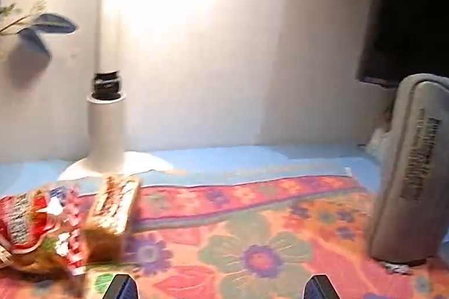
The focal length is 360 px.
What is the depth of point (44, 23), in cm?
35.8
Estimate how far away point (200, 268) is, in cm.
33.9
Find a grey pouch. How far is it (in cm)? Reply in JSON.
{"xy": [415, 175], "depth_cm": 31.5}
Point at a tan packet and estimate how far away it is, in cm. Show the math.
Pixel: (113, 215)
Opposite edges: (87, 212), (132, 224)
Apparent size = √((132 - 87)² + (224 - 212)²) = 47 px
Physical size ≈ 4.2 cm
Distance from the camera = focal length · physical size / apparent size = 360 · 4.2 / 47 = 32.2 cm
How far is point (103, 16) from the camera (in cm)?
34.4
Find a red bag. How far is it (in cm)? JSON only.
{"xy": [23, 233], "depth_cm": 28.2}
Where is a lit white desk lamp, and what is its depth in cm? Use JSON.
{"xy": [113, 71], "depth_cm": 39.0}
